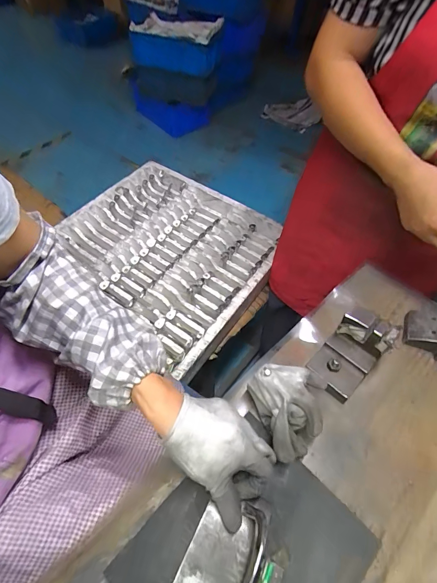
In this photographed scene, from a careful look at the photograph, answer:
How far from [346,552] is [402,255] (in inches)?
17.93

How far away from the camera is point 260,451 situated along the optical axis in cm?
32.3

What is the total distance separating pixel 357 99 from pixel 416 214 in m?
0.22

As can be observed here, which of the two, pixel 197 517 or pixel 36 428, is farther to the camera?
pixel 36 428

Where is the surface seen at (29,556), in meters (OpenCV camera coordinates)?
(-0.199, 0.279, 0.343)

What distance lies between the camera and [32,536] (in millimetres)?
352

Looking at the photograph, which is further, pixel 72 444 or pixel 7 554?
pixel 72 444

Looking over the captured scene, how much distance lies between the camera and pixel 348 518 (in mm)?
332

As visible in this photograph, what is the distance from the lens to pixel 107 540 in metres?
0.33

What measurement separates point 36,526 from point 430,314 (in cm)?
55.5

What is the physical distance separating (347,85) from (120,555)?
674 mm

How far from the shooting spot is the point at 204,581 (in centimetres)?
28.3

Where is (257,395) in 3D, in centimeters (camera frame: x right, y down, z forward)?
(4.5, 12.1, 38.0)

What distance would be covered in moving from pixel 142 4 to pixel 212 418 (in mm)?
2661

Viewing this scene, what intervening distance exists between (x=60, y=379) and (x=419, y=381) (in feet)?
1.62

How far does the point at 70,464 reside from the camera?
42.3cm

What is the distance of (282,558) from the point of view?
0.772ft

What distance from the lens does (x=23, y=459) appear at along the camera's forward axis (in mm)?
374

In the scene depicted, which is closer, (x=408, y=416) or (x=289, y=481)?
(x=289, y=481)

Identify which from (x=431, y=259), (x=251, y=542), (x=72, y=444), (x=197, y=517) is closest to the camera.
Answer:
(x=251, y=542)

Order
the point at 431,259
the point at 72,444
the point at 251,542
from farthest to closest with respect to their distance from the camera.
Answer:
the point at 431,259 → the point at 72,444 → the point at 251,542

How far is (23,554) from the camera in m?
0.34

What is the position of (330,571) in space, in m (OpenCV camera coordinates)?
(0.105, 0.262, 0.305)
